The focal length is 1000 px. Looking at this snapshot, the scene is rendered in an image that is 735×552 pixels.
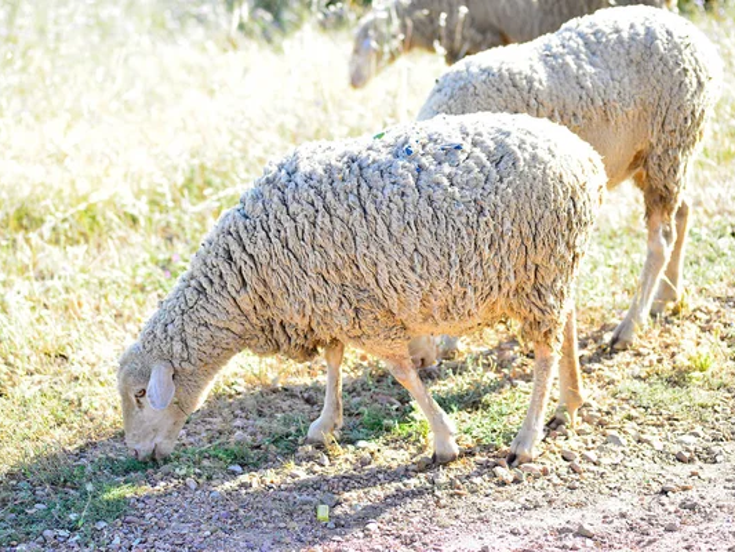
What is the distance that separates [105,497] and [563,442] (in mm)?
2144

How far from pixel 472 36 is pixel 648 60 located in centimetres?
323

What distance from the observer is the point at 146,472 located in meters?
4.78

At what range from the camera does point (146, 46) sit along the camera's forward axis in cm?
996

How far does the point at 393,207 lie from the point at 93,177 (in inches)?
158

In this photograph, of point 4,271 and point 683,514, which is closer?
point 683,514

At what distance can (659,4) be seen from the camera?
7747 millimetres

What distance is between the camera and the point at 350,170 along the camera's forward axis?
4429 mm

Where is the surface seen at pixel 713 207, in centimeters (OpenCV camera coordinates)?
(243, -48, 709)

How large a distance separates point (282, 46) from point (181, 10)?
80.7 inches

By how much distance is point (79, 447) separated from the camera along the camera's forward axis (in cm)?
509

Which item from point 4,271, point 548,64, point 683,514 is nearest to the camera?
point 683,514

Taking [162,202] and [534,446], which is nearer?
[534,446]

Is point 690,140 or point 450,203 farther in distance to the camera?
point 690,140

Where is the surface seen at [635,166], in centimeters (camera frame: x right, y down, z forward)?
(149, -61, 563)

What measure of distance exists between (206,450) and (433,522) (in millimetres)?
1345

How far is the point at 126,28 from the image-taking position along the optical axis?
10.7 metres

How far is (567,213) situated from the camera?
4.34 metres

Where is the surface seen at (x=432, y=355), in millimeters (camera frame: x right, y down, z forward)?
(356, 436, 5523)

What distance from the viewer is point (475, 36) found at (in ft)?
27.5

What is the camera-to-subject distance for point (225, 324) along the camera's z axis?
463 cm

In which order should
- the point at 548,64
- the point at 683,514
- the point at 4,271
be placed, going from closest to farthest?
the point at 683,514 < the point at 548,64 < the point at 4,271

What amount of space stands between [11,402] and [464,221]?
9.32 feet
